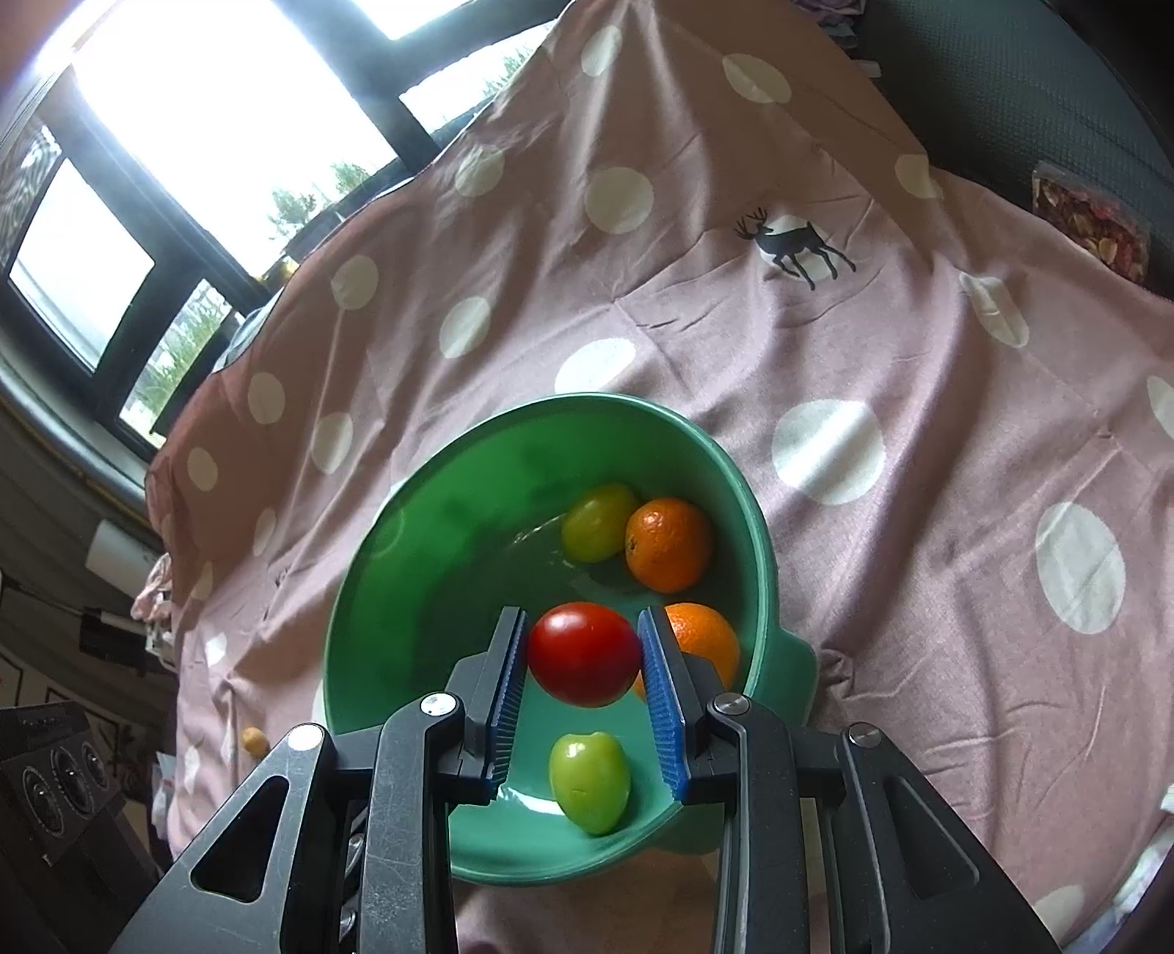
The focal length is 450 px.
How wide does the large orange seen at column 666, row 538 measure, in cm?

3.8 cm

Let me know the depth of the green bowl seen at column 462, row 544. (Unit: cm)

25.6 cm

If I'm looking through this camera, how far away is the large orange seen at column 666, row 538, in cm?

18.6 cm

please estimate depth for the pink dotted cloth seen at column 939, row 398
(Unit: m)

0.176 m

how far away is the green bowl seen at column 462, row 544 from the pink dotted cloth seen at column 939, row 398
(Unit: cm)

27.8 cm

